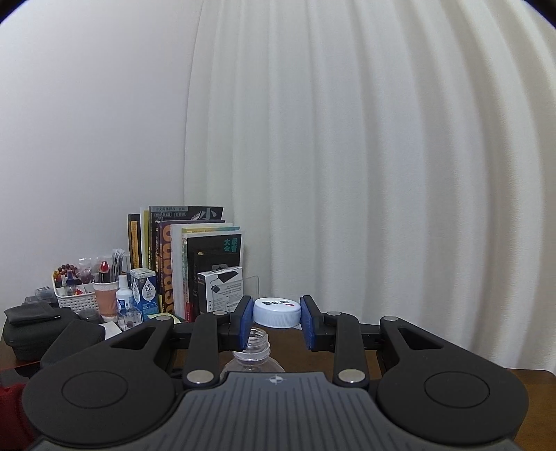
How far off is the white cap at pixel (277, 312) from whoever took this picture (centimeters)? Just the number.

12.3

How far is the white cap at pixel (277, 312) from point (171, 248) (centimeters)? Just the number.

52.9

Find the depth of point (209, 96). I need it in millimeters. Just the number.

799

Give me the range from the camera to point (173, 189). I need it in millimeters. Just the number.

896

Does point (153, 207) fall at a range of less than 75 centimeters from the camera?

yes

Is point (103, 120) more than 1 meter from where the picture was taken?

no

